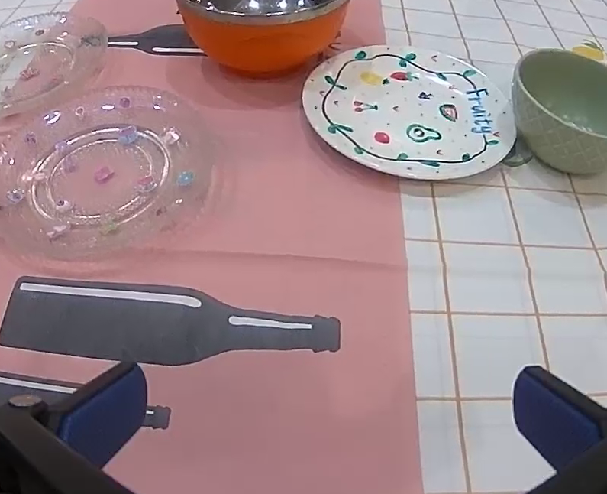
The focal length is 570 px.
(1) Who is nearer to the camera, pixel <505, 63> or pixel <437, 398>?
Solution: pixel <437, 398>
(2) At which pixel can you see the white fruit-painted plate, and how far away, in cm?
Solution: <410, 112>, 37cm
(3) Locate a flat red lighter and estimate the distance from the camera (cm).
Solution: not found
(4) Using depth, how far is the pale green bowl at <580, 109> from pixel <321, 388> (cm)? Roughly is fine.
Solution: 27cm
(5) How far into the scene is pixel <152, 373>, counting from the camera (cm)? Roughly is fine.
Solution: 25cm
